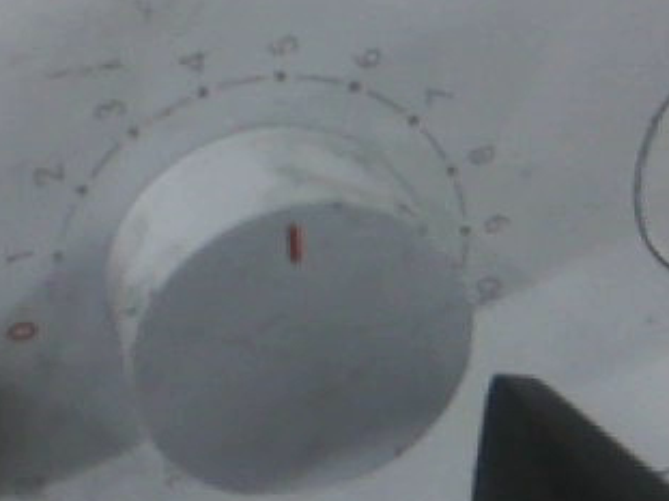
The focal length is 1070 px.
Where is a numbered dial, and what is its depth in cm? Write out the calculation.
Position in the image: (291, 327)
Endpoints: (251, 130), (332, 480)
Span in pixels = √((332 - 251)² + (480 - 130)²) = 359 px
Physical span ≈ 3.9 cm
Depth = focal length × physical span / span in pixels = 1070 × 3.9 / 359 = 11.6 cm
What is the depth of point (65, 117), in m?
0.11
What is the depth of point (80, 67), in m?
0.11
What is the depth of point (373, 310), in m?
0.11
